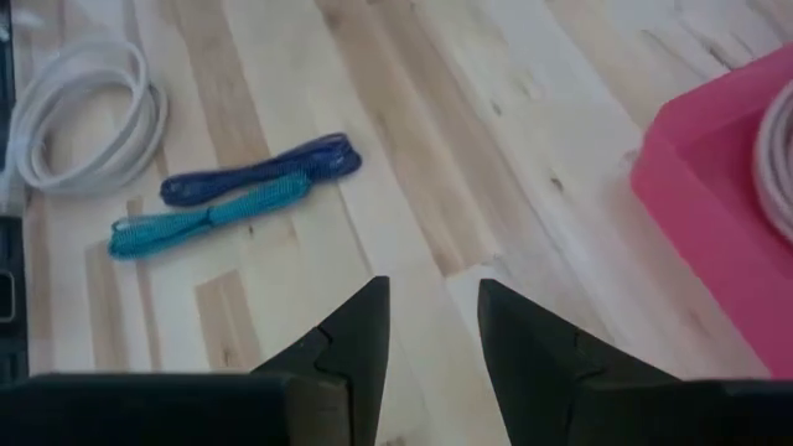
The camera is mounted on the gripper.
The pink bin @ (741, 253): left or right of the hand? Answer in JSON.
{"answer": "right"}
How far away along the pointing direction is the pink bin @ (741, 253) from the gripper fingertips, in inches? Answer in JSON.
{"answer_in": 3.6}
